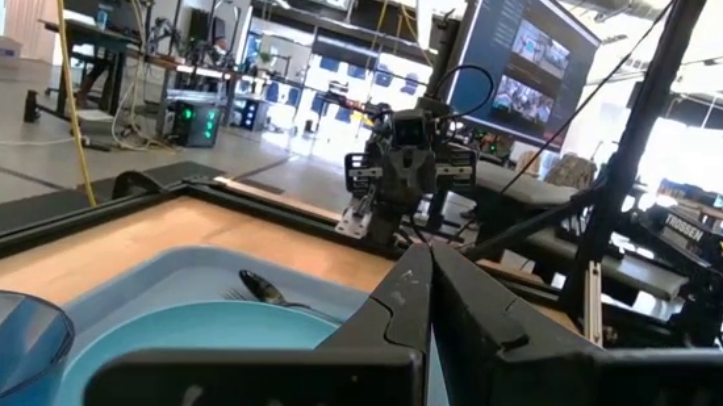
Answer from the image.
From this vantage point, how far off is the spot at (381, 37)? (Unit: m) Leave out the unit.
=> 5.674
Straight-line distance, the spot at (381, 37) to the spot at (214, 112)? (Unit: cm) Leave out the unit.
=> 238.3
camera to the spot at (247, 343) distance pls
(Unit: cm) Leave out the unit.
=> 41.0
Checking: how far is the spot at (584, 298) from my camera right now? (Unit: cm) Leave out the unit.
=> 73.0
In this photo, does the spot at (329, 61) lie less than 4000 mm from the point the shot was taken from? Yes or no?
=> No
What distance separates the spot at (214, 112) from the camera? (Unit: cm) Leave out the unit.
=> 507.3
